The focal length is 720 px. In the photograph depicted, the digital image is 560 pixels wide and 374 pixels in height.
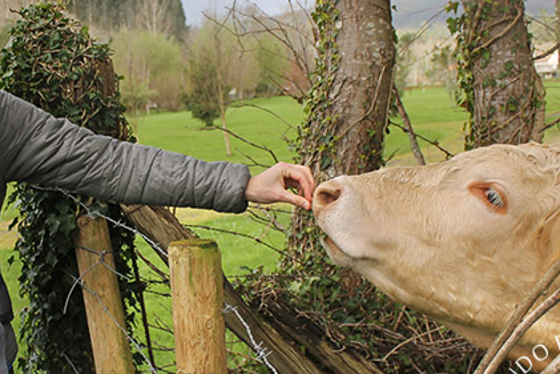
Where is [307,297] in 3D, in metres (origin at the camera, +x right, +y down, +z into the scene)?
(0.14, 0.56, 3.70)

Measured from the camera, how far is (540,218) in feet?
8.27

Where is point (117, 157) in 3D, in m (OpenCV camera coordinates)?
(-0.60, -0.11, 2.60)

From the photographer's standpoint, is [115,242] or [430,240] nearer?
[430,240]

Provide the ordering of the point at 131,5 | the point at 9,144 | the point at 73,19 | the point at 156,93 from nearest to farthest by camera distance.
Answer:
1. the point at 9,144
2. the point at 73,19
3. the point at 156,93
4. the point at 131,5

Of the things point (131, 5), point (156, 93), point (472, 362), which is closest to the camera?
point (472, 362)

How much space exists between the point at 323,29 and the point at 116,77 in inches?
64.5

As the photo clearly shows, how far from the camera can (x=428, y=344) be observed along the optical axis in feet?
12.5

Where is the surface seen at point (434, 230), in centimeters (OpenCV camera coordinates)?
(52, 15, 252)

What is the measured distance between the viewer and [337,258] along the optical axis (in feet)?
8.26

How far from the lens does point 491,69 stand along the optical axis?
4.72m

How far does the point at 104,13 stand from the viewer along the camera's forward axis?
6141cm

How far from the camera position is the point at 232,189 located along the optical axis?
99.7 inches

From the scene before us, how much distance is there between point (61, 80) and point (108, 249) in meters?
0.74

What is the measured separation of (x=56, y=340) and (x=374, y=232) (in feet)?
5.19

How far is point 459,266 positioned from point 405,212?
26 cm

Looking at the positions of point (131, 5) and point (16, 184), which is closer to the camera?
point (16, 184)

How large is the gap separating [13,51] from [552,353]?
2406 mm

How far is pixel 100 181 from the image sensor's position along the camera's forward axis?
258 centimetres

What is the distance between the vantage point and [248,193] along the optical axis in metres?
2.55

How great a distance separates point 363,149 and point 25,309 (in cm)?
206

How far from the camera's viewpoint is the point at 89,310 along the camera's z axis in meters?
2.83

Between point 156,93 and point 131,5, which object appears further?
point 131,5
